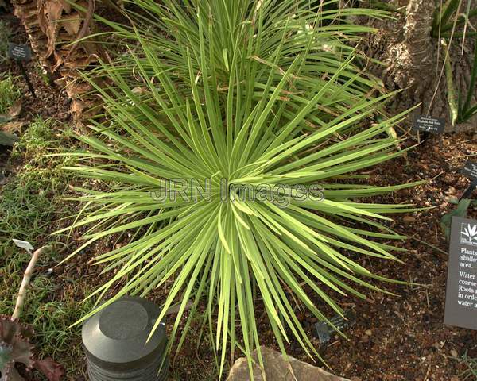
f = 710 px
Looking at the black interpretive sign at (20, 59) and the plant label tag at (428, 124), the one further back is the black interpretive sign.
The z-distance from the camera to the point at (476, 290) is 1.71 m.
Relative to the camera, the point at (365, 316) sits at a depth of 1.82 m.
